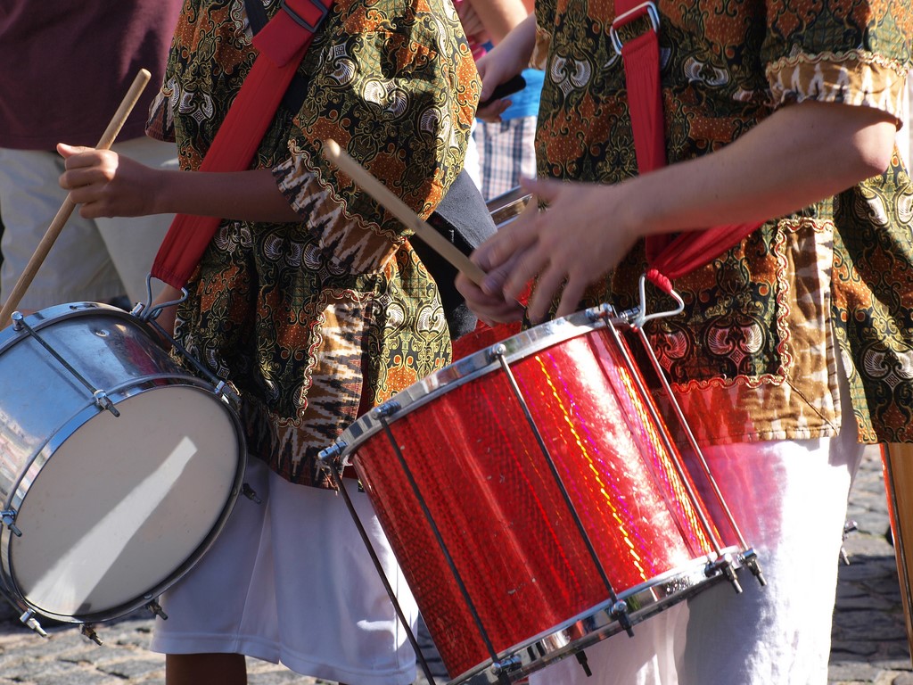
how far apart the wooden drumstick at pixel (402, 212) and the white drumhead at pixel (124, 500)
Roughly is fine. Use a full sentence. -> The segment joining the wooden drumstick at pixel (402, 212) and the white drumhead at pixel (124, 500) has a length of 0.5 m.
Find the real distance, not the image one, between the drum tension rod at pixel (565, 496) and the spot at pixel (107, 416). Roughly is fine. Use a full sentence. -> Between the drum tension rod at pixel (565, 496) and the spot at pixel (107, 416), the distance is 0.6 m.
Could you estimate how far the wooden drumstick at pixel (402, 212) is from the camera? Roughly is fine. Use a full sentence. -> The wooden drumstick at pixel (402, 212) appears at a camera distance of 1.6 m.
What's the 3D distance the spot at pixel (782, 30) to the spot at pixel (570, 149)? Roughly is fine. Use a full sentence. -> The spot at pixel (570, 149) lies at a distance from the spot at pixel (782, 30) of about 0.3 m.
Is the white drumhead at pixel (124, 500) nearer the camera than the drum tension rod at pixel (565, 496), or is it the reverse? Use a full sentence. -> Depth-wise, of the white drumhead at pixel (124, 500) and the drum tension rod at pixel (565, 496), the nearer is the drum tension rod.
